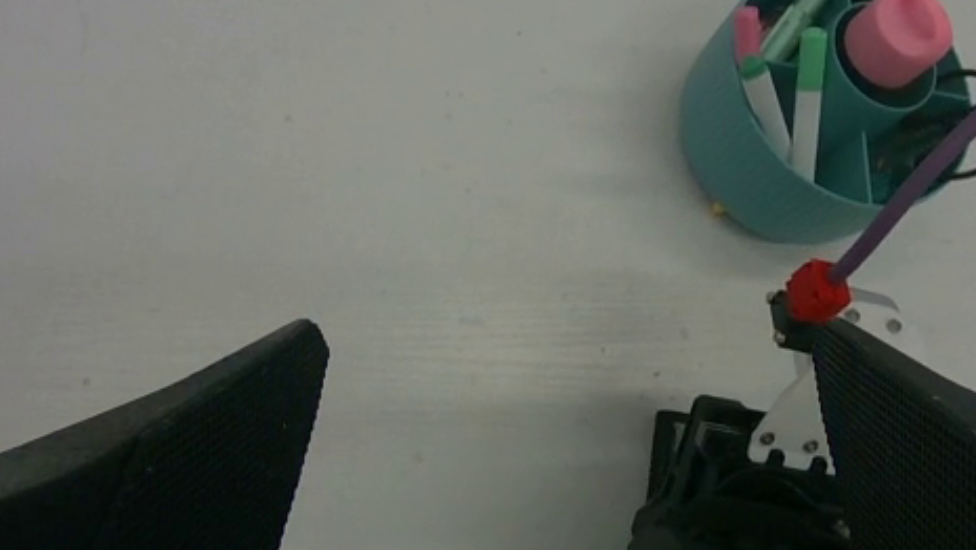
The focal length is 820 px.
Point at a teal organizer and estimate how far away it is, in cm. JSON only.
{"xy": [786, 206], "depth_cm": 43.5}
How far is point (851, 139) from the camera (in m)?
0.431
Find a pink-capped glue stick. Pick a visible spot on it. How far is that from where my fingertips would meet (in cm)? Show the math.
Where the fingertips would meet: pixel (559, 379), depth ≈ 14.8 cm
Pink-capped glue stick: pixel (897, 36), depth ≈ 37.8 cm
Ahead = object depth − fingertip depth = 37.8 − 14.8 = 23.0 cm
Right of the fingertips ≈ 14.4 cm
Down from the fingertips ≈ -12.0 cm
Distance = √(ahead² + right² + down²) = √(23.0² + 14.4² + (-12.0)²) = 29.7 cm
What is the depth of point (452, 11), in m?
0.481
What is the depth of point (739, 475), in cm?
31.1
